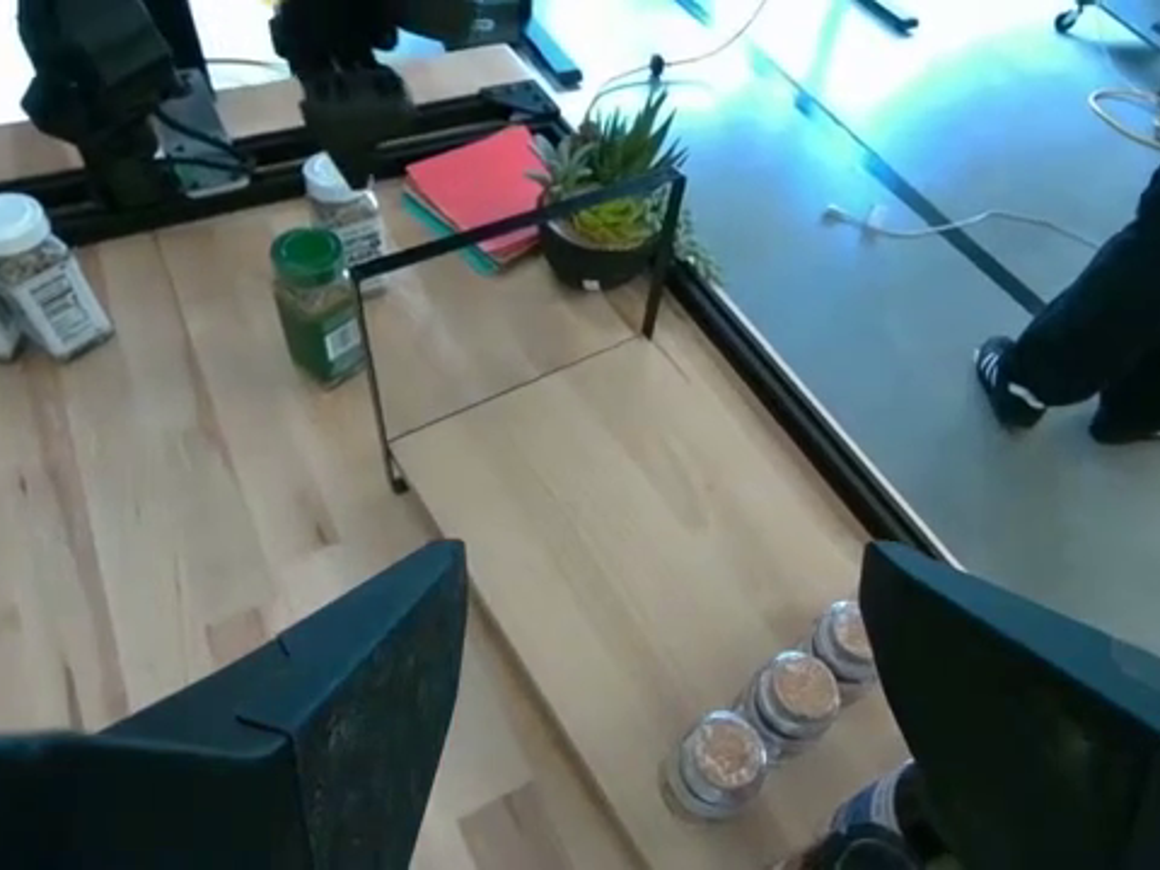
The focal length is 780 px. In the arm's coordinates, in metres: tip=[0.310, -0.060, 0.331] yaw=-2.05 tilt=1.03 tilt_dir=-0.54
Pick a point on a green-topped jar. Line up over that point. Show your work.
Green-topped jar: pixel (315, 293)
Where the gripper would land: below the picture
Gap right in the picture ≈ -0.160 m
Gap up in the picture ≈ 0.317 m
Picture right, in the arm's axes = (cos(yaw), sin(yaw)) = (cos(-2.05), sin(-2.05)) = (-0.461, -0.887)
Picture up, in the arm's axes = (-sin(yaw), cos(yaw)) = (0.887, -0.461)
Move = gap right × picture right + gap up × picture up = -0.160 × (-0.461, -0.887) + 0.317 × (0.887, -0.461) = (0.355, -0.004) m
Target = tip + move = (0.310, -0.060) + (0.355, -0.004) = (0.665, -0.064) m
Distance to move = √(0.355² + (-0.004)²) = 0.355 m
Lined up to begin with (within 0.02 m)? 0.355 ≥ 0.02, so no
